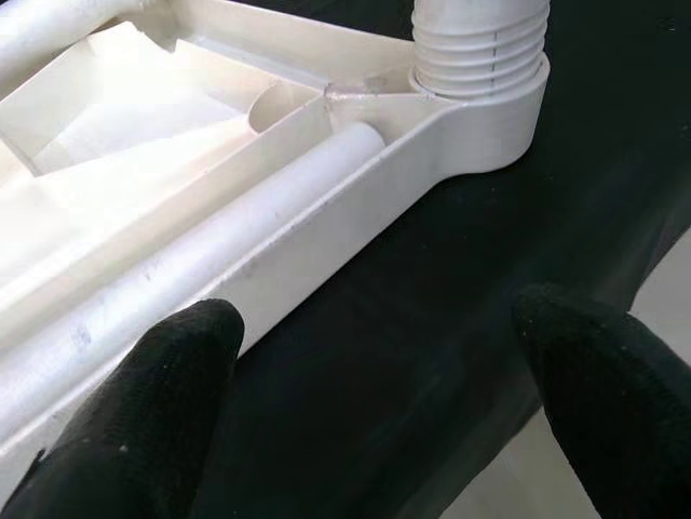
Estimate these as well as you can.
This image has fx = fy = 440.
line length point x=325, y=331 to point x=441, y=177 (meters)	0.092
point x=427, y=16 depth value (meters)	0.175
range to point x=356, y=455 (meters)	0.151
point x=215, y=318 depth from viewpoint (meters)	0.088
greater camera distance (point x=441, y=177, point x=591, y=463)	point x=441, y=177
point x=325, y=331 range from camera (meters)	0.178
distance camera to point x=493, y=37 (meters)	0.167
